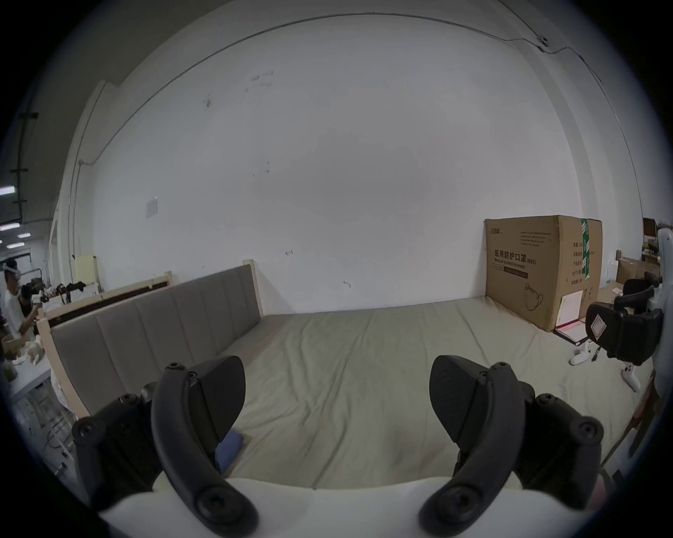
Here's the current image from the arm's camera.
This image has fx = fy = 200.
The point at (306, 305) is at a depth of 123 cm.
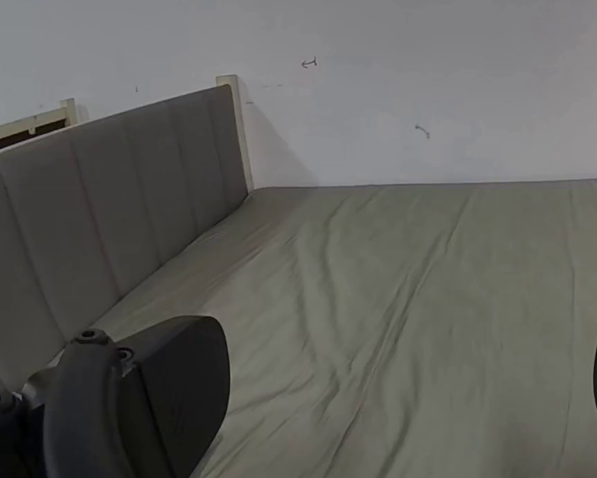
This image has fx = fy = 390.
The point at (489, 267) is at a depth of 69 cm.
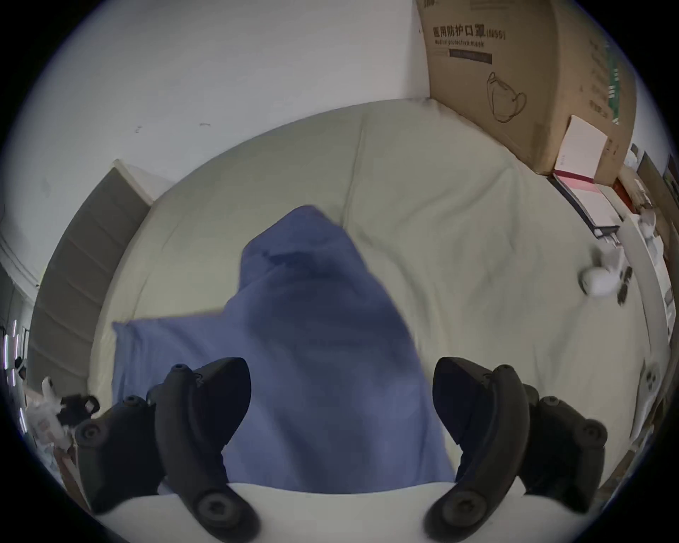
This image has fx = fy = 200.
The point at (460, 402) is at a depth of 6 cm.
